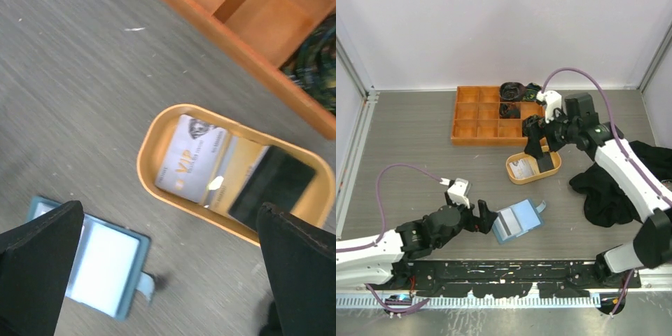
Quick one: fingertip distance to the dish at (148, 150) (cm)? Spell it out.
Eighteen centimetres

